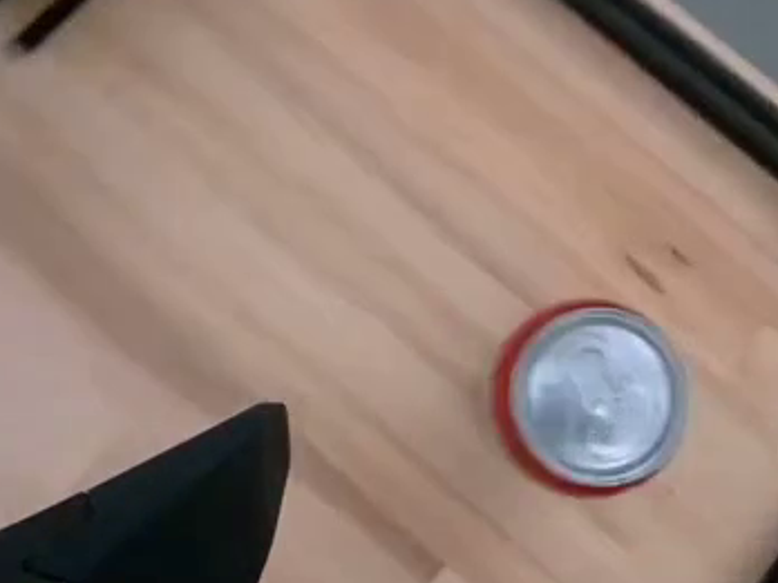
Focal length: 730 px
(1) In gripper-forward terms, how far away is the can from the tips in centimetres? Number only.
Solution: 10.8
(2) Should the hand be moved left or right to match up with the can?
Solution: right
